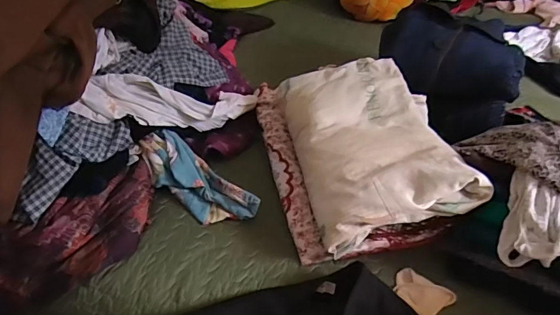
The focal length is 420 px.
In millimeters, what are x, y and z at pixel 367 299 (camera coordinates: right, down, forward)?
(114, 185, 547)

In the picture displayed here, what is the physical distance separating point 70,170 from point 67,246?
120mm

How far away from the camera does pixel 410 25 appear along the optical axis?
0.909 meters

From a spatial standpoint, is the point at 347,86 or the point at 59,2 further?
the point at 347,86

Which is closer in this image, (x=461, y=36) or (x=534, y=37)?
(x=461, y=36)

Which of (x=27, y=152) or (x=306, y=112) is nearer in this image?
(x=27, y=152)

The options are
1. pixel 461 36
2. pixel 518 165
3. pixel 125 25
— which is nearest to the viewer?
pixel 518 165

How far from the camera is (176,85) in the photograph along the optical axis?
833mm

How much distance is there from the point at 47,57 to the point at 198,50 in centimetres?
32.7

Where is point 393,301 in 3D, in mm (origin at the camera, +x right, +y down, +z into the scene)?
(152, 193, 560)

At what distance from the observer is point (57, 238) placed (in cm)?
63.1

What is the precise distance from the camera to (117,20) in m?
0.771

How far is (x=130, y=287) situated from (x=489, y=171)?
0.560 m

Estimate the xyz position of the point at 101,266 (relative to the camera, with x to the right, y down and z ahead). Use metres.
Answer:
(-0.269, 0.165, 0.630)

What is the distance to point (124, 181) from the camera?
28.09 inches

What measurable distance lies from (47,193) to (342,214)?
45.5 cm

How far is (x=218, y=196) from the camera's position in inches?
28.32

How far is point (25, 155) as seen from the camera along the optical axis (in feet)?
2.133

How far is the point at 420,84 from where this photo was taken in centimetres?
87.2

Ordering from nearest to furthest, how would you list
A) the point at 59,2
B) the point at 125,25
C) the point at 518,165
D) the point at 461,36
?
the point at 518,165, the point at 59,2, the point at 125,25, the point at 461,36

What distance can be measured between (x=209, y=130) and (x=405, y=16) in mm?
536

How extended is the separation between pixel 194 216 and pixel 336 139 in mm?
271

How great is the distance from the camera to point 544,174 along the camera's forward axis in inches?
22.76
